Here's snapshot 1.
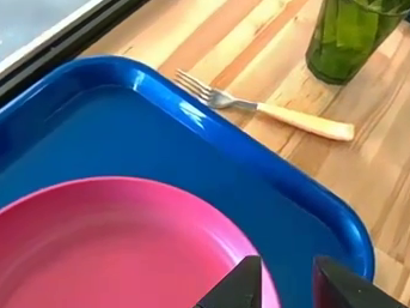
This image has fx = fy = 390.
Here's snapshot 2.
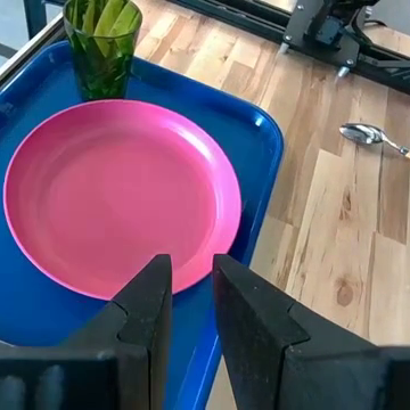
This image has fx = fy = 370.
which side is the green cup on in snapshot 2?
Left.

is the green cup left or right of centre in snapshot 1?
Right.

